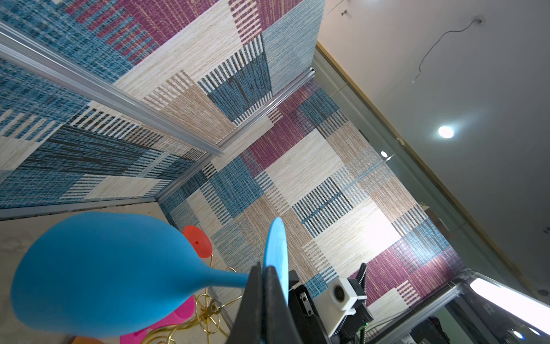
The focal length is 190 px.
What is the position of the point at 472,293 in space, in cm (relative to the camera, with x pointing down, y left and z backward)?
(41.4, -71.9, -76.1)

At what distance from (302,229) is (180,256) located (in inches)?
31.05

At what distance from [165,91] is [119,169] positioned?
32.2 cm

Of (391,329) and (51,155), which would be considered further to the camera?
(391,329)

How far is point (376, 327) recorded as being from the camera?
2.751 ft

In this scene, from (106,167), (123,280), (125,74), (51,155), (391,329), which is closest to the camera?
(123,280)

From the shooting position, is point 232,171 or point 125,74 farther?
point 232,171

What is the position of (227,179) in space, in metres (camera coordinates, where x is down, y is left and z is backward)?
(0.032, 0.232, -0.929)

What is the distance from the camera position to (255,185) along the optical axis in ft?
3.00

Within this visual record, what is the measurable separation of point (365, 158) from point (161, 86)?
79.7 centimetres

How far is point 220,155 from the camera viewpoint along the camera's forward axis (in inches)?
35.12

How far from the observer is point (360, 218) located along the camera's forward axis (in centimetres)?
85.6

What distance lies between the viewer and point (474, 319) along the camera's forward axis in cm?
180.7

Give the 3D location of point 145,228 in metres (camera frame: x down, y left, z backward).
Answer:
(0.039, 0.097, -0.140)

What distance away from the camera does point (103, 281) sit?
112 millimetres

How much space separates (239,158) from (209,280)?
32.39 inches

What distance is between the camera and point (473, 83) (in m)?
1.49

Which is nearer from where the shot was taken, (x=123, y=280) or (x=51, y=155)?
(x=123, y=280)

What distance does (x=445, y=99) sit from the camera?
68.58 inches

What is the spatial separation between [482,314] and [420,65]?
6.759 ft

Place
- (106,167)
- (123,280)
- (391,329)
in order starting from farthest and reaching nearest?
1. (391,329)
2. (106,167)
3. (123,280)

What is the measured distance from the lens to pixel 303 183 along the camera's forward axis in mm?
889

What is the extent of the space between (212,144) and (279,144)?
0.31 meters
